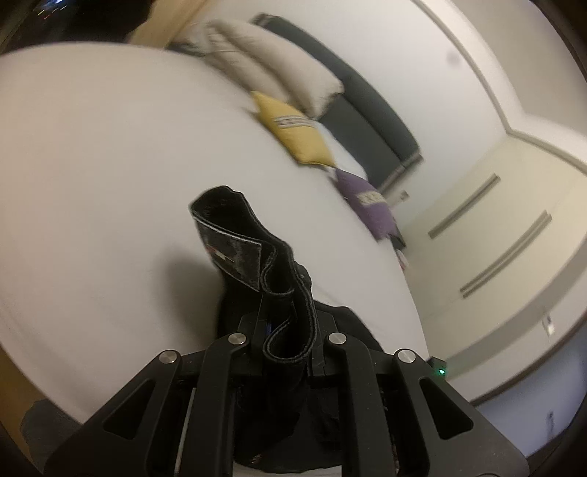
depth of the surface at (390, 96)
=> 190.1 cm
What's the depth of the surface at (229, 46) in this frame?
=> 114.0 cm
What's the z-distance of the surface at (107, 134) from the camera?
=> 28.1 cm
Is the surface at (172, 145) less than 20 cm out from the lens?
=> no
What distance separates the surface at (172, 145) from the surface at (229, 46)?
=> 138.4 cm
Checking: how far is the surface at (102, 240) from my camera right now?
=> 20.2 cm
